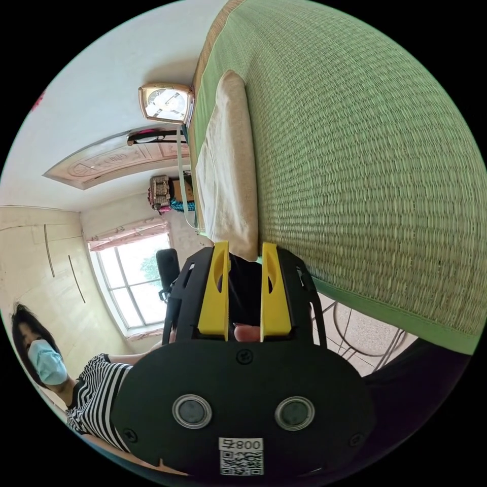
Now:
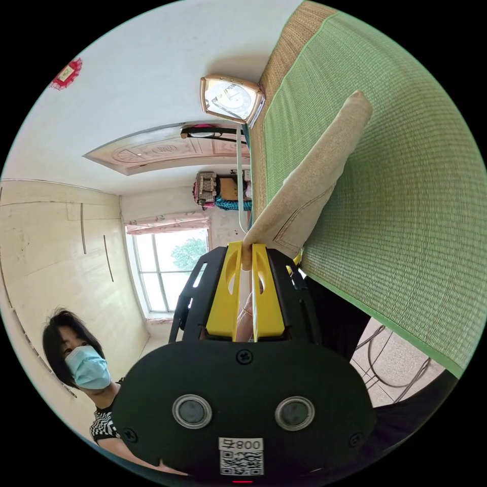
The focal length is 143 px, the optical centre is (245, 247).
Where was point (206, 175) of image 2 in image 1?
[159, 179]
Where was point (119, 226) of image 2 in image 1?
[82, 244]
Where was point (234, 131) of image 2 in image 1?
[175, 132]
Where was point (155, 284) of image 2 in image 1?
[126, 299]
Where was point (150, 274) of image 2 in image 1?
[120, 289]
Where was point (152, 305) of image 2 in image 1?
[129, 321]
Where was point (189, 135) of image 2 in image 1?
[135, 141]
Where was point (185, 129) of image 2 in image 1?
[131, 136]
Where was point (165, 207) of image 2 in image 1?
[123, 217]
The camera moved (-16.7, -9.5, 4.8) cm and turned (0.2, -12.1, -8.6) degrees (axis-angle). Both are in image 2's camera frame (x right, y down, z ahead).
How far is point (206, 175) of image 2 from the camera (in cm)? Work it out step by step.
Same point in image 1: (159, 179)
Lens distortion: too large to triangulate
Estimated depth ≈ 232.3 cm
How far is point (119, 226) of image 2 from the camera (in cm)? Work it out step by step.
Same point in image 1: (82, 244)
Lens distortion: too large to triangulate
Estimated depth ≈ 291.8 cm
